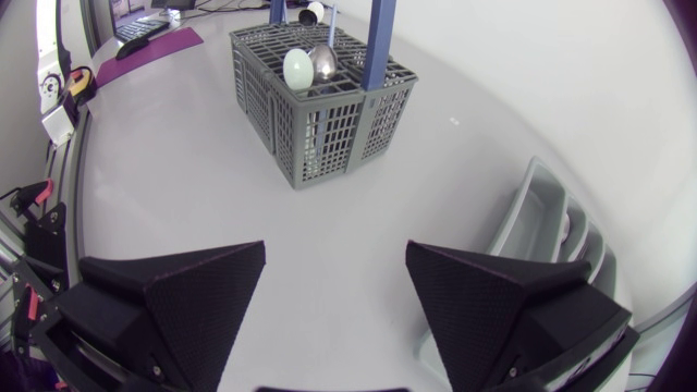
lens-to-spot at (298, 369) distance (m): 0.162
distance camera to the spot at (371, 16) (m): 0.160
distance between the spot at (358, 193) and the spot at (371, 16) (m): 0.189
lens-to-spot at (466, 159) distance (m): 0.360
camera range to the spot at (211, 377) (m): 0.052
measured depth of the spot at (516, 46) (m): 0.437
